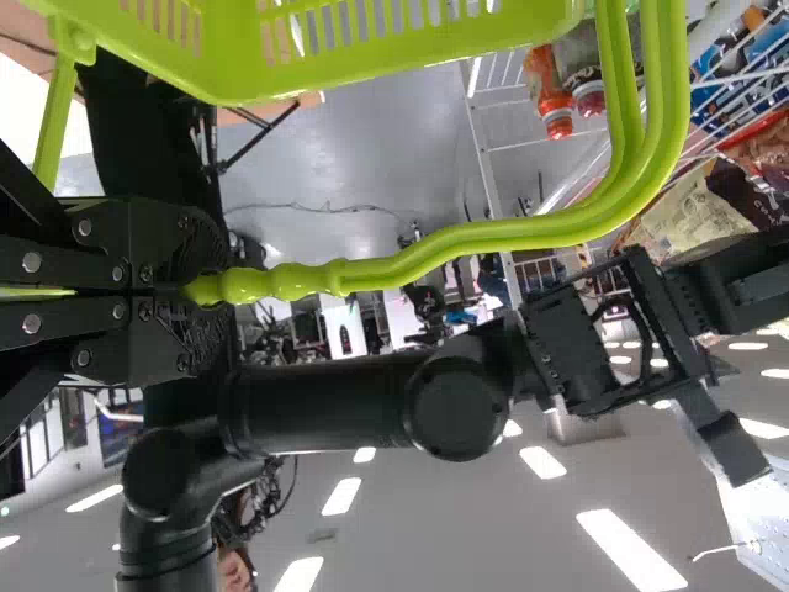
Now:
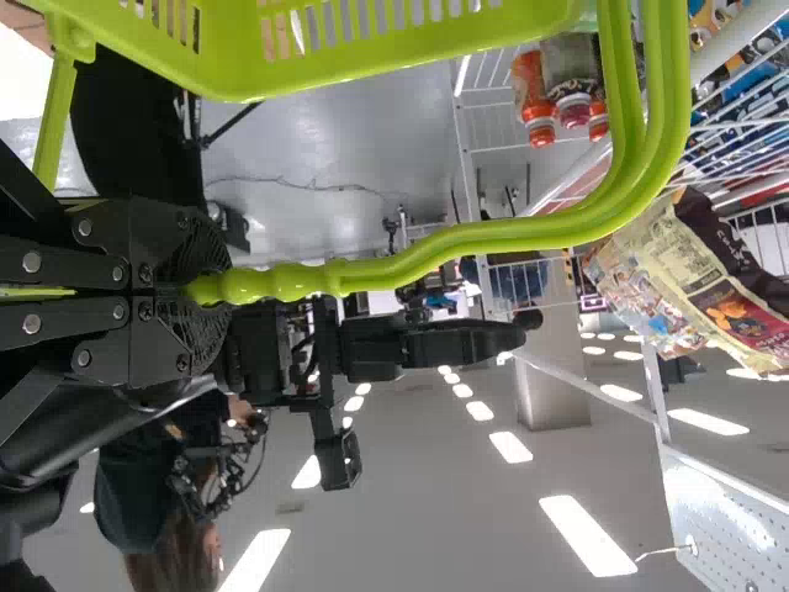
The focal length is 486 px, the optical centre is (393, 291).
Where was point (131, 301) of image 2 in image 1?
on the gripper
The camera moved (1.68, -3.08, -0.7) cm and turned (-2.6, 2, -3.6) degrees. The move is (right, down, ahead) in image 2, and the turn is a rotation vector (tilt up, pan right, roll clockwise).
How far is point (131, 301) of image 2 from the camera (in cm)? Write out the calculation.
Match in image 1: it moves with the camera, so can't triangulate
Depth: about 15.0 cm
